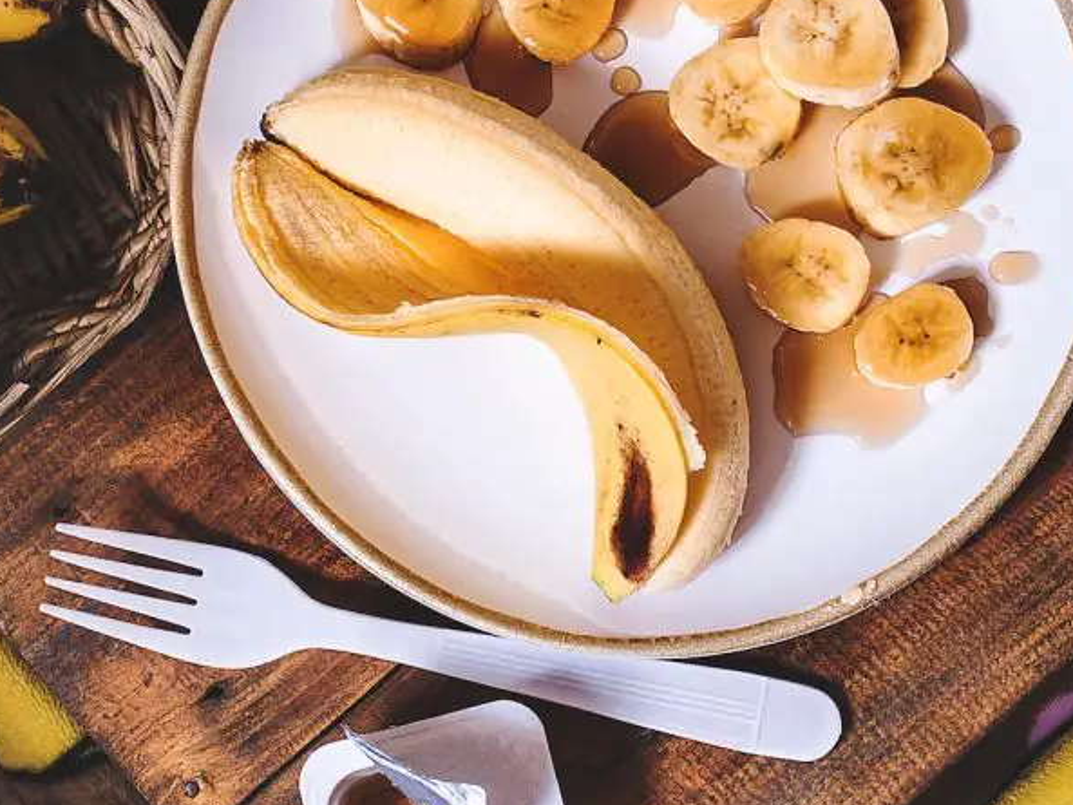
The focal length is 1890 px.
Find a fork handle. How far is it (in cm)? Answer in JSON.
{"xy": [617, 686], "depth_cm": 40.7}
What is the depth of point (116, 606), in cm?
41.8
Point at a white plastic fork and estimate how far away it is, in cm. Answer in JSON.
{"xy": [294, 621], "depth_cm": 41.1}
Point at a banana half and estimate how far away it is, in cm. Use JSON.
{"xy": [536, 254], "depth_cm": 37.2}
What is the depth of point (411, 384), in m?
0.399
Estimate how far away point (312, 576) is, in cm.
42.0
